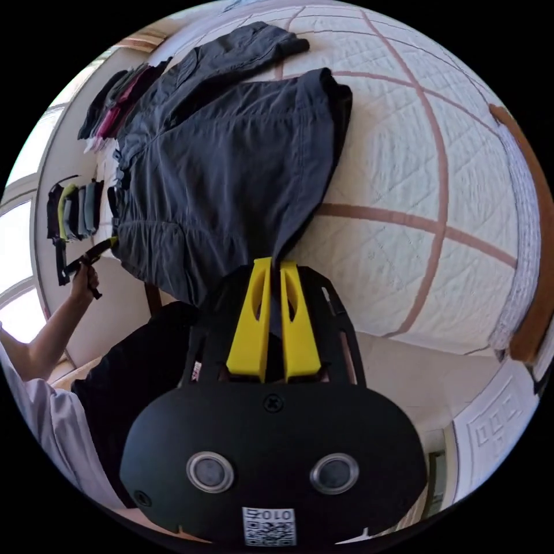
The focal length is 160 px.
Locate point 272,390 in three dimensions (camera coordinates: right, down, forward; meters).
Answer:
(-0.002, 0.037, 0.048)

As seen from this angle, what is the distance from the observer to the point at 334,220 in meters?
0.161

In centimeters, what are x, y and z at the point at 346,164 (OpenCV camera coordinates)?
(7.5, -12.7, 13.5)

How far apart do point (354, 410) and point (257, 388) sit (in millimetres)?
35

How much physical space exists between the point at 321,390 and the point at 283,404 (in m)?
0.014

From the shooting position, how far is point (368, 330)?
0.186 m

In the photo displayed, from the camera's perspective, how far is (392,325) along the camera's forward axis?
0.561 feet

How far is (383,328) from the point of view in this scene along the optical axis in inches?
6.98

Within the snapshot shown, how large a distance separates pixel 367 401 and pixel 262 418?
3.7cm

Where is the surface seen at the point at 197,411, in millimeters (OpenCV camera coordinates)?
(-27, 44, 40)

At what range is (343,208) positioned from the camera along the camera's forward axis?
15.3 cm

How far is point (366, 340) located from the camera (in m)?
0.193

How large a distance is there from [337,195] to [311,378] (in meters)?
0.169

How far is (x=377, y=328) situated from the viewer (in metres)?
0.181

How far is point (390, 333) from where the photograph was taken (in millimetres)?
175

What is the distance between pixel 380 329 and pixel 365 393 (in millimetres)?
171

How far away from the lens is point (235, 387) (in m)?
0.048
